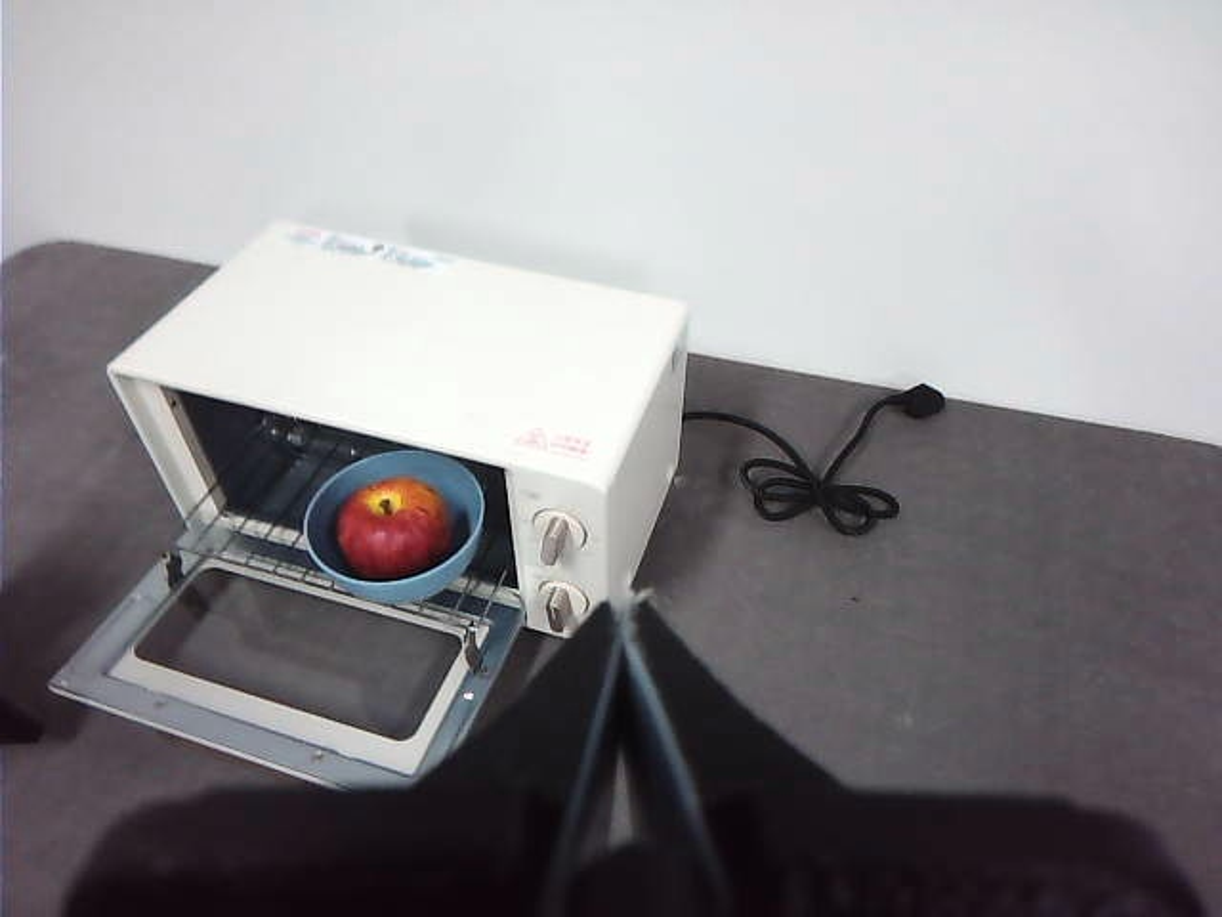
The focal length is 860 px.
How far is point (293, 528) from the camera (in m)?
0.671
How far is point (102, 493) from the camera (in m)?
0.771
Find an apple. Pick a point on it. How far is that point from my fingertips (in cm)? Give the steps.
Where the fingertips would meet: at (625, 621), depth: about 13.4 cm
Apple: at (396, 528), depth: about 57.0 cm
Forward = object depth - fingertip depth = 57.0 - 13.4 = 43.6 cm
Right of the fingertips: about -15.2 cm
Down from the fingertips: about 2.2 cm
Distance = sqrt(forward^2 + right^2 + down^2) = sqrt(43.6^2 + (-15.2)^2 + 2.2^2) = 46.2 cm
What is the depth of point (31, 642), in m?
0.661
